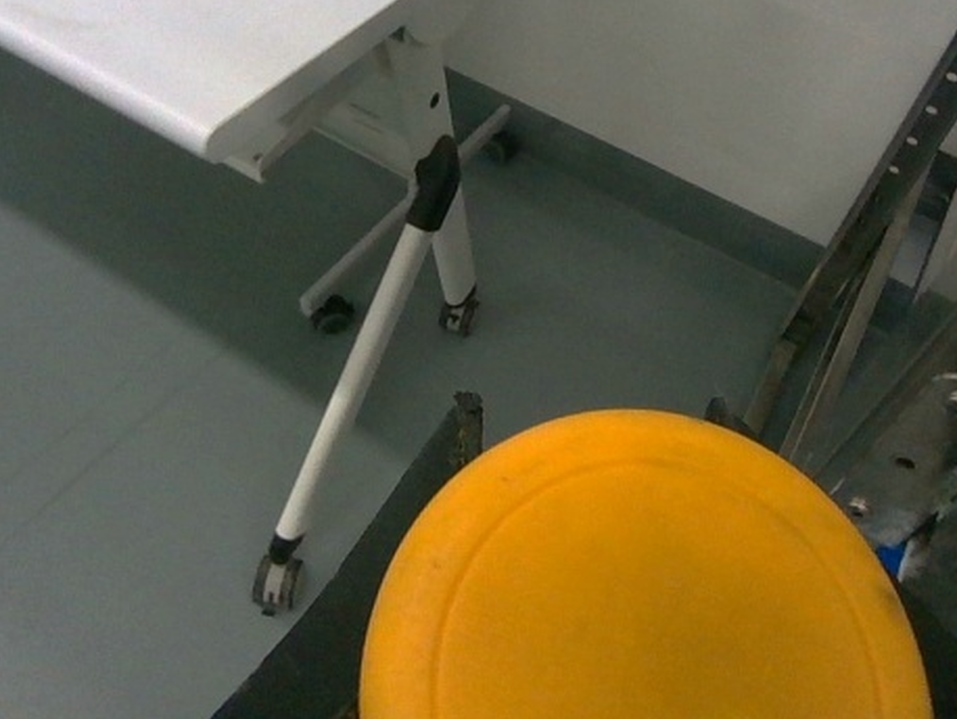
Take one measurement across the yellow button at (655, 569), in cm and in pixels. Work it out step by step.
True span ≈ 3.9 cm
Opposite edges: (389, 569), (880, 569)
Apparent span = 880 - 389 = 491 px
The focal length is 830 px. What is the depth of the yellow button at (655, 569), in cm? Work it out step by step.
Distance = focal length × true span / apparent span = 830 × 3.9 / 491 = 6.6 cm
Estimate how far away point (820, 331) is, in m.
1.215
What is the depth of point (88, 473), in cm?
110.2
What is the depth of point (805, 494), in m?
0.070
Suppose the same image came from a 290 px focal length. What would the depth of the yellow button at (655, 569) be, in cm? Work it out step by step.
Distance = focal length × true span / apparent span = 290 × 3.9 / 491 = 2.3 cm
